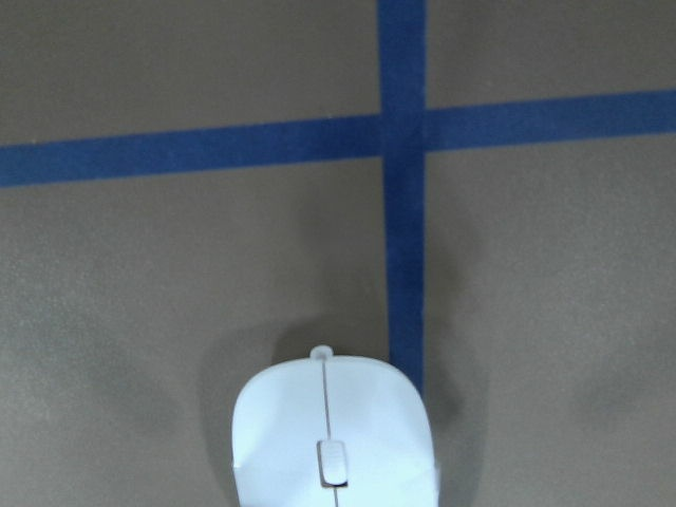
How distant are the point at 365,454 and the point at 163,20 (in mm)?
116

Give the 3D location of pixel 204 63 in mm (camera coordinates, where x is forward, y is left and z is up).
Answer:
(106, 29, 42)

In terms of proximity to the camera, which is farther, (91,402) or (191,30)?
(91,402)

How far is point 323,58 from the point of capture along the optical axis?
10.6 cm

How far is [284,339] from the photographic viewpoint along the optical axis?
0.463ft

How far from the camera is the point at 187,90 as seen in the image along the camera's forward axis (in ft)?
0.357

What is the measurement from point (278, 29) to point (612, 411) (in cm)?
14.8

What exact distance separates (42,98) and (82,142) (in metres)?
0.012

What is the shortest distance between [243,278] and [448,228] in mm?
55

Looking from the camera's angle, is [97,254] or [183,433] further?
[183,433]

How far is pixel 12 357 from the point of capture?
0.143 m

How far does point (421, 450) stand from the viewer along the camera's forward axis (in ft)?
0.438

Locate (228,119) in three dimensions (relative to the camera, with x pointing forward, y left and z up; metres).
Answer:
(0.112, 0.025, 0.031)

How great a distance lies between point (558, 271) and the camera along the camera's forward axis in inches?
5.18

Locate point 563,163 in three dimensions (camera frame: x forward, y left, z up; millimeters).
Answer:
(118, -54, 22)

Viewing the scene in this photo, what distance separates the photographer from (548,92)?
0.361 ft

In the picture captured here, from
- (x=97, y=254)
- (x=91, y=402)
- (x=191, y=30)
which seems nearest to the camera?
(x=191, y=30)

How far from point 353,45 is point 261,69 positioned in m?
0.021

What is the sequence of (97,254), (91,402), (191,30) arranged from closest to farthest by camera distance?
(191,30), (97,254), (91,402)

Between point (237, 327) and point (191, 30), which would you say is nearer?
point (191, 30)

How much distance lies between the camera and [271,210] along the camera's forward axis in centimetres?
12.3

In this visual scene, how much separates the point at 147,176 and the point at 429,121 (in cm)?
6.8

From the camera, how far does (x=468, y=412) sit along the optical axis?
0.155 m
